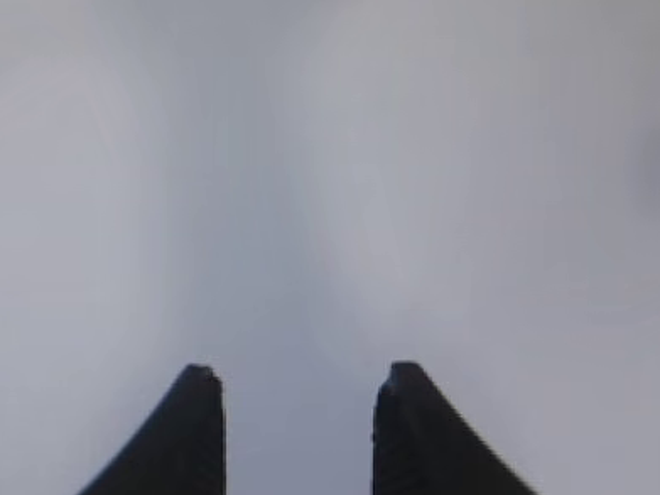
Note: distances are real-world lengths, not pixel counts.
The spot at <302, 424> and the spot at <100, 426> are 0.07 metres apart.
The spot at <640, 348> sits 0.30 metres from the camera.
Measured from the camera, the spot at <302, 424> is 0.30 metres away.
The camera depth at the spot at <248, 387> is 0.29 metres.
